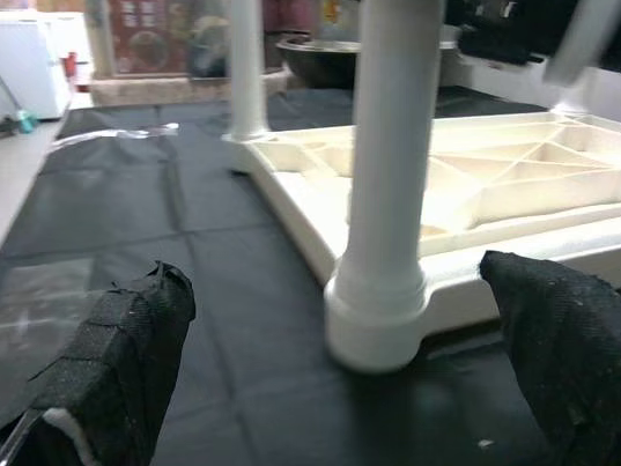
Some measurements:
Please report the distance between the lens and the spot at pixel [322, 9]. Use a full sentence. In this image, the depth of the spot at pixel [322, 9] is roughly 102.3 cm.
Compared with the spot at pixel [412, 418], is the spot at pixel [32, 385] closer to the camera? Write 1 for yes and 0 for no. 1
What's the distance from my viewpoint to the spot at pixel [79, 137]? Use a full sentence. The distance between the lens and the spot at pixel [79, 137] is 64.9 cm.
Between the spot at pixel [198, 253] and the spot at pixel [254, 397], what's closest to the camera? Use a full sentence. In the comparison between the spot at pixel [198, 253] and the spot at pixel [254, 397], the closer to the camera is the spot at pixel [254, 397].
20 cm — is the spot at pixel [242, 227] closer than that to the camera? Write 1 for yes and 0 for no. 0
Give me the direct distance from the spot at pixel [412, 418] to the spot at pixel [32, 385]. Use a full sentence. In the real scene, the spot at pixel [412, 418] and the spot at pixel [32, 385] are separated by 18.0 cm, point to point.
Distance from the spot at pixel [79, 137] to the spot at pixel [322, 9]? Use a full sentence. The segment joining the spot at pixel [322, 9] and the spot at pixel [79, 137] has a length of 61.9 cm.
